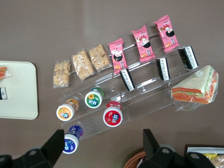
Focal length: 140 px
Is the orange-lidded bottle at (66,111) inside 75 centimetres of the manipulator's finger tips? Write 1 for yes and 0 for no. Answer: 1
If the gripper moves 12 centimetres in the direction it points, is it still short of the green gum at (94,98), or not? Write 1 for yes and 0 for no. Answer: 1
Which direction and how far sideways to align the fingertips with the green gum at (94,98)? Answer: The left/right gap between the gripper fingers and the green gum at (94,98) measures 54 millimetres to the left.
